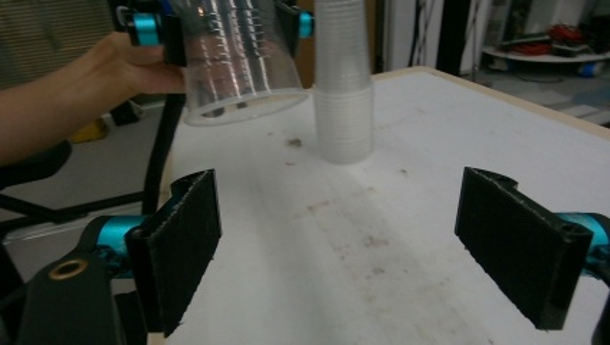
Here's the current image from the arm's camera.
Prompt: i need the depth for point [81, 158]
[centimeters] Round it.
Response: 202 cm

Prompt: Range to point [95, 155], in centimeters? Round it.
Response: 202 cm

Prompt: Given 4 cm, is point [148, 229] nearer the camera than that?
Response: no

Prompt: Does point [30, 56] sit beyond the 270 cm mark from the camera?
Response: no

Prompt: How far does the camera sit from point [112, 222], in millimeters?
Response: 75 mm

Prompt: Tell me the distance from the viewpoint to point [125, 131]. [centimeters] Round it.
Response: 232 cm

